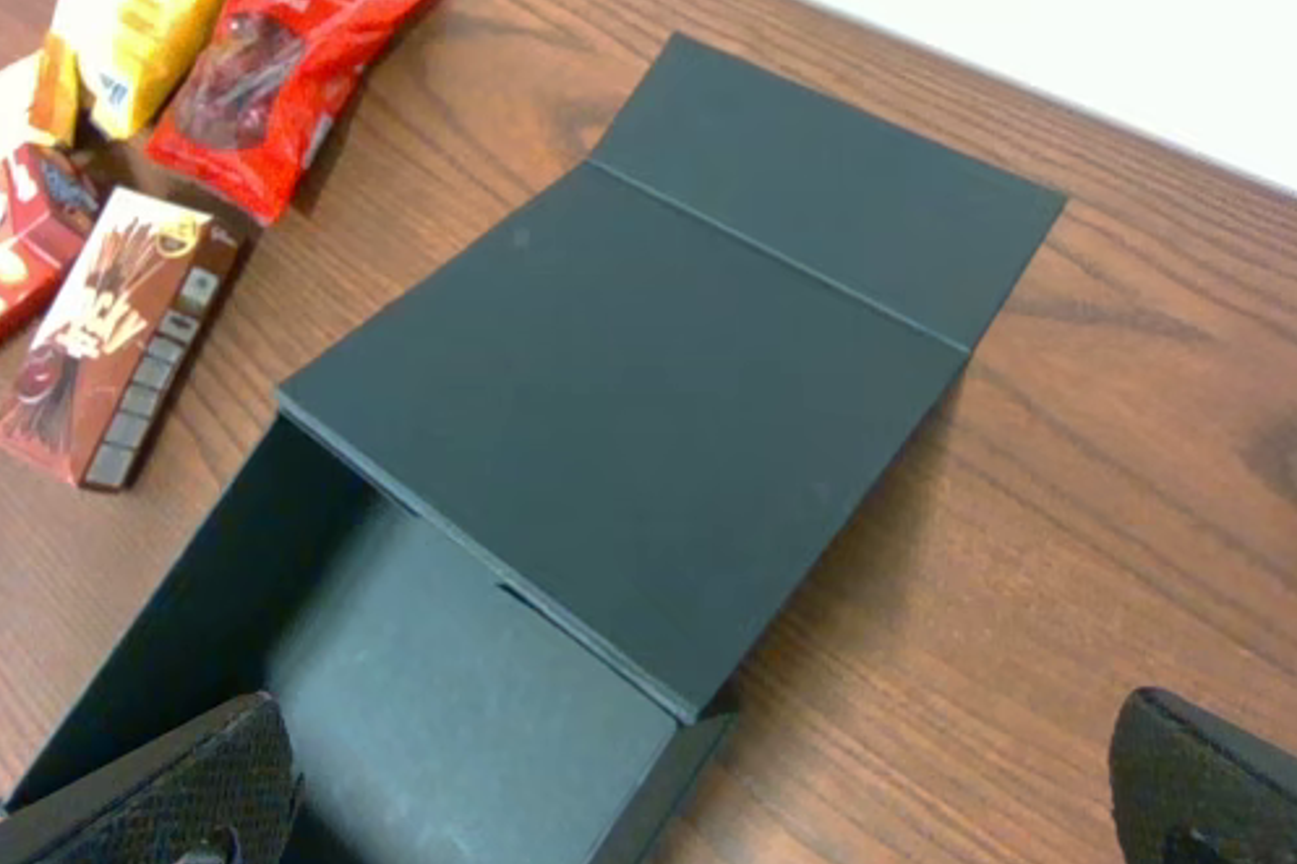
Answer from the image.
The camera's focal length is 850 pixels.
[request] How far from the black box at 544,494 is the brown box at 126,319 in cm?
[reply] Best guess: 26.6 cm.
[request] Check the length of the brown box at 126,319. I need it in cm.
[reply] It comes to about 14.5 cm.
